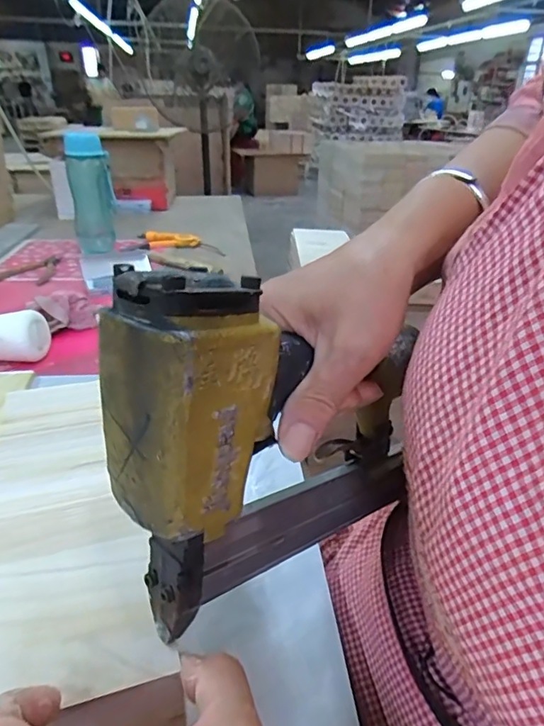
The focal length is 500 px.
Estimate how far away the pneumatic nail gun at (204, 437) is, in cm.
25.0
